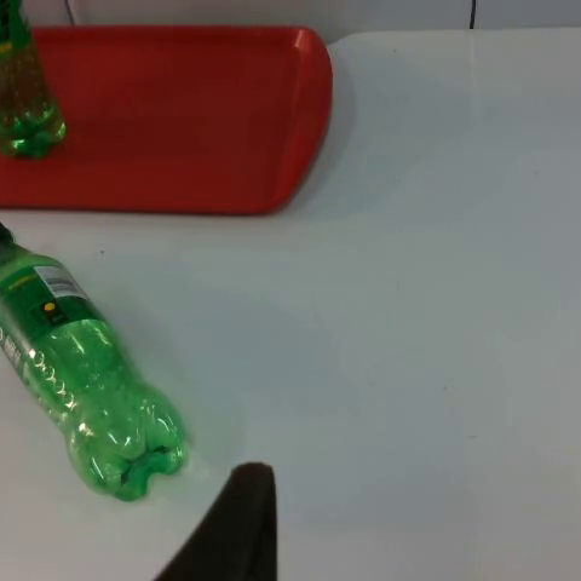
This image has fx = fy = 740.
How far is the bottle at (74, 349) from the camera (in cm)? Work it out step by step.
True size: about 5.7 cm
Edge pixels: (24, 381), (110, 327)
Apparent size = sqrt((110 - 24)^2 + (381 - 327)^2) = 102 px
Distance from the camera = focal length * true size / apparent size = 740 * 5.7 / 102 = 41.4 cm
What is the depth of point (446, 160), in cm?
60.2
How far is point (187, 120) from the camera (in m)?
0.654
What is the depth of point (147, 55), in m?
0.724
